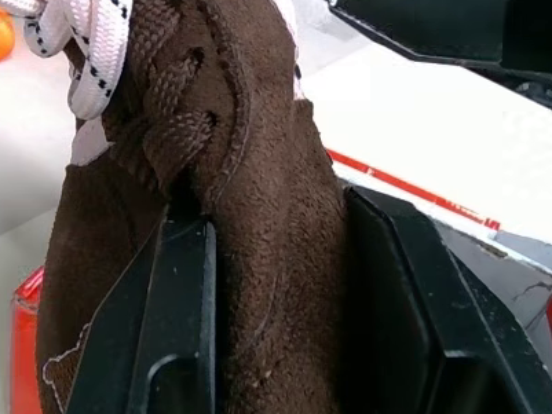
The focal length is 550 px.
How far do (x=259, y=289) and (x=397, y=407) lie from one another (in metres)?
0.023

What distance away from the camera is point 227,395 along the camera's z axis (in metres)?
0.072

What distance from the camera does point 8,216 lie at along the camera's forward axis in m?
0.291

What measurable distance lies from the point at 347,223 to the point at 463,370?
32 millimetres

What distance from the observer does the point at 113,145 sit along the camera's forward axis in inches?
3.42

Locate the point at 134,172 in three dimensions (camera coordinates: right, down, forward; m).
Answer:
(-0.023, -0.006, 0.086)

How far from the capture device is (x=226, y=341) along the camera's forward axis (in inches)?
2.85

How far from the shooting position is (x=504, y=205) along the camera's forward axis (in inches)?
19.19

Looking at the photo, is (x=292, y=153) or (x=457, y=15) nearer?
(x=292, y=153)

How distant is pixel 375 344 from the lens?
0.258 ft

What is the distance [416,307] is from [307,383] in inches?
0.78

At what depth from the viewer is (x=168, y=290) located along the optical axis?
6.5 centimetres

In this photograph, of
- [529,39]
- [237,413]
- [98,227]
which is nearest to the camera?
[237,413]

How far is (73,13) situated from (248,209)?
37mm

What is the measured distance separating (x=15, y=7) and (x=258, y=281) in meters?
0.053

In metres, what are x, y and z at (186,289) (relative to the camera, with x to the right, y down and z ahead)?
(-0.011, 0.010, 0.065)

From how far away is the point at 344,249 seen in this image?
0.282 ft

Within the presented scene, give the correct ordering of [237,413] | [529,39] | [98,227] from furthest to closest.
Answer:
[529,39], [98,227], [237,413]

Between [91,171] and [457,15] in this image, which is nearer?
[91,171]

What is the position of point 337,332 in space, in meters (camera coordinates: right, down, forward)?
(0.009, 0.018, 0.081)

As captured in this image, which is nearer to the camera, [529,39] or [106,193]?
[106,193]

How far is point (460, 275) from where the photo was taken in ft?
0.234

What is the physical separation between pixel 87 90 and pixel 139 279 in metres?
0.031
